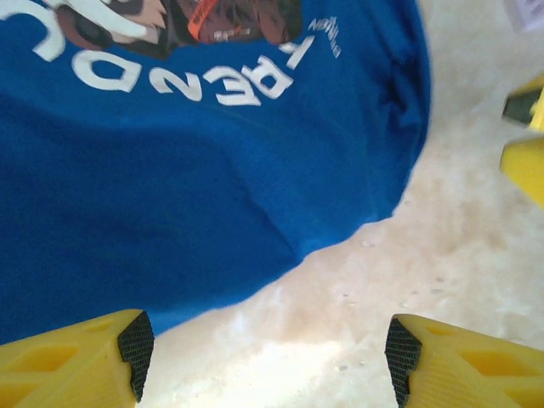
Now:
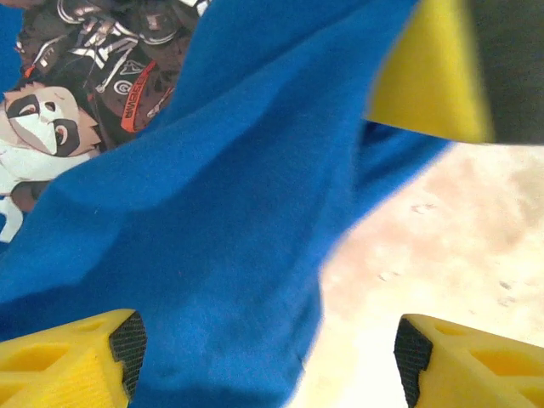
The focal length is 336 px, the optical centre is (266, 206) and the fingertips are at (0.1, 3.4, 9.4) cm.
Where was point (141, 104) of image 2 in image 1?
[210, 18]
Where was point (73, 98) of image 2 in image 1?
out of view
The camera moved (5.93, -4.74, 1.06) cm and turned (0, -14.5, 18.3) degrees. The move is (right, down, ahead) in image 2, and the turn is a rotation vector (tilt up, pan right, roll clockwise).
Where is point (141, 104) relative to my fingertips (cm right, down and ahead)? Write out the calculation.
Same point in image 1: (210, 18)
Lens distortion: small
Without the rotation = (210, 18) rotated by (0, 14.5, -18.3) degrees = (240, 37)
Disparity in x = 240 - 141 = 99 px
Pixels from centre = 240 - 266 = -26 px
Depth = (focal length * move right - pixels from centre * move ahead) / disparity = (336 * 5.93 - (-26) * 1.06) / 99 = (1992.48 - (-27.56)) / 99 = 2020.04 / 99 = 20.4 cm
Right of the camera: about -7.7 cm
Down from the camera: about -6.3 cm
Offset = (right, down, depth) - fingertips = (-7.7, -6.3, 20.4) - (0.1, 3.4, 9.4) = (-7.8, -9.7, 11.0) cm
Is that point where the fingertips would close? no
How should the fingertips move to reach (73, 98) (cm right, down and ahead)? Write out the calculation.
Same point in image 1: out of view, so can't triangulate
Depth: about 20.5 cm
Right of the camera: about -11.9 cm
Down from the camera: about -6.7 cm
Offset = (right, down, depth) - fingertips = (-11.9, -6.7, 20.5) - (0.1, 3.4, 9.4) = (-12.0, -10.1, 11.1) cm
Is that point where the fingertips would close? no
